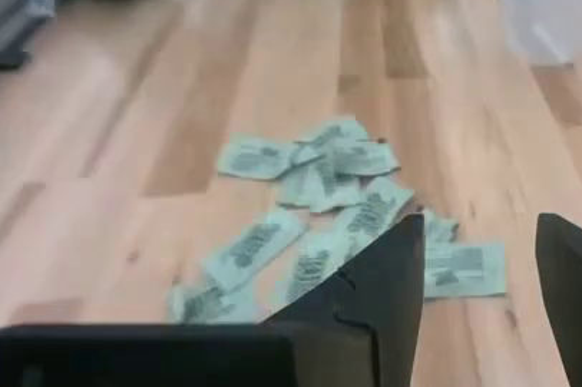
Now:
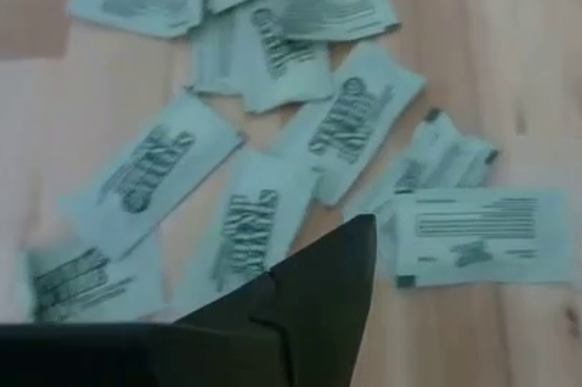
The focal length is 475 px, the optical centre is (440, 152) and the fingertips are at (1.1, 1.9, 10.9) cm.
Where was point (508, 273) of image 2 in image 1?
[468, 289]
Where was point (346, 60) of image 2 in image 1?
[369, 185]
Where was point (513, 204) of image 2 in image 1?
[470, 250]
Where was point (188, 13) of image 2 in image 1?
[281, 165]
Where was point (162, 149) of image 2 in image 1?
[261, 233]
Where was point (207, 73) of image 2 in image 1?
[289, 194]
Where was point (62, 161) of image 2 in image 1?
[201, 241]
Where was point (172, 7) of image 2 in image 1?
[272, 164]
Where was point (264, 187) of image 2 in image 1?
[320, 249]
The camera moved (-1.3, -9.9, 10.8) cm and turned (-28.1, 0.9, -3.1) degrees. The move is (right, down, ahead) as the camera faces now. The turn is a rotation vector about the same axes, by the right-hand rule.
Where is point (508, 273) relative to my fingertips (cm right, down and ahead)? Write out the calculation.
In image 1: (468, 289)
Lens distortion: small
Corrected for the turn = (468, 289) rotated by (28.1, -0.9, 3.1) degrees = (459, 52)
Disparity in y = 52 - 273 = -221 px
Pixels from centre = 52 - 152 = -100 px
Depth = (focal length · move down - pixels from centre · move ahead) / disparity = (475 · (-9.9) - (-100) · 10.8) / (-221) = (-4702.5 - (-1080)) / (-221) = -3622.5 / (-221) = 16.4 cm
Right of the camera = (x - centre x) · depth / focal length = (508 - 440) · 16.4 / 475 = 2.3 cm
Down from the camera = (y - centre y) · depth / focal length = (273 - 152) · 16.4 / 475 = 4.2 cm
From the fingertips = (right, down, depth) - fingertips = (2.3, 4.2, 16.4) - (1.1, 1.9, 10.9) = (1.2, 2.3, 5.5) cm
Between the fingers? no
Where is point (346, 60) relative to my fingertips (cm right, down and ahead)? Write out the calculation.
In image 1: (369, 185)
Lens distortion: small
Corrected for the turn = (369, 185) rotated by (28.1, -0.9, 3.1) degrees = (359, -66)
Disparity in y = -66 - 60 = -126 px
Pixels from centre = -66 - 152 = -218 px
Depth = (focal length · move down - pixels from centre · move ahead) / disparity = (475 · (-9.9) - (-218) · 10.8) / (-126) = (-4702.5 - (-2354.4)) / (-126) = -2348.1 / (-126) = 18.6 cm
Right of the camera = (x - centre x) · depth / focal length = (346 - 440) · 18.6 / 475 = -3.7 cm
Down from the camera = (y - centre y) · depth / focal length = (60 - 152) · 18.6 / 475 = -3.6 cm
From the fingertips = (right, down, depth) - fingertips = (-3.7, -3.6, 18.6) - (1.1, 1.9, 10.9) = (-4.8, -5.5, 7.7) cm
Between the fingers? no
